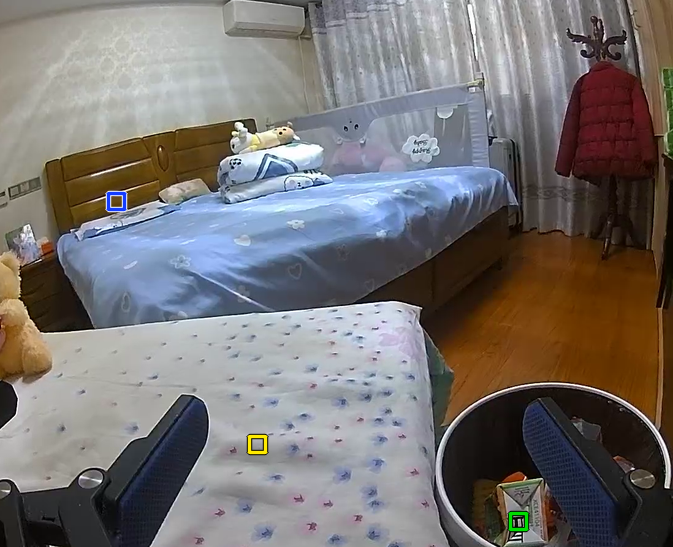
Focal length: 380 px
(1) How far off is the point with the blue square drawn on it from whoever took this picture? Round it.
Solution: 7 feet
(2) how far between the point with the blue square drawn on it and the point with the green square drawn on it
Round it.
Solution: 9 feet
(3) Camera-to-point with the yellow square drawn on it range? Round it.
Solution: 1 foot
